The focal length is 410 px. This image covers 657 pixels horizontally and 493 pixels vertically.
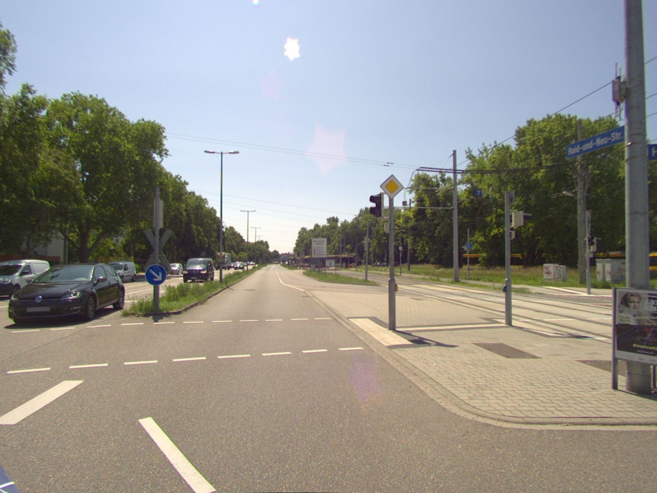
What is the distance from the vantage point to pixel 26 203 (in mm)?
30722

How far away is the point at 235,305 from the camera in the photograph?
14478 mm

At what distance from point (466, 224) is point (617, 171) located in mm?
15734

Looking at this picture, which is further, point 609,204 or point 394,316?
point 609,204

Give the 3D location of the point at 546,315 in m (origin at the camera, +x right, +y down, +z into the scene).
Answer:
(6.94, 2.14, 13.69)

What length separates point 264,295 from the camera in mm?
19208

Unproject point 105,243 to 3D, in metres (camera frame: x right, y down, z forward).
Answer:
(-30.63, -0.34, 54.10)

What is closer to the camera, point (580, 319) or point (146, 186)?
point (580, 319)

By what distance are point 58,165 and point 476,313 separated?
3241cm

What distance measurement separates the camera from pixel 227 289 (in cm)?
2372

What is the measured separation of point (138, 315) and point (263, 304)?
16.4ft

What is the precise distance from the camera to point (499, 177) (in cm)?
5238

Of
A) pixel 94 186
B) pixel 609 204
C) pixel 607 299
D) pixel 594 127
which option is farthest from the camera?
pixel 609 204

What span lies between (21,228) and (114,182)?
13.3 m

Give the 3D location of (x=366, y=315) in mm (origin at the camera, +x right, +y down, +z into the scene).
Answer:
(1099, 1957, 12073)

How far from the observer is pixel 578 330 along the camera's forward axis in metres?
10.7

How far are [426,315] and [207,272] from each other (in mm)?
23390

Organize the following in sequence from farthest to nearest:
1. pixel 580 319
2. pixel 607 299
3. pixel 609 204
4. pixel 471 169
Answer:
pixel 471 169 → pixel 609 204 → pixel 607 299 → pixel 580 319

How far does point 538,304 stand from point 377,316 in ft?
28.5

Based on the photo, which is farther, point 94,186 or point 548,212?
point 548,212

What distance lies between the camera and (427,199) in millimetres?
57765

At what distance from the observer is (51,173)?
1160 inches

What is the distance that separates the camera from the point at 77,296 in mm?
10085
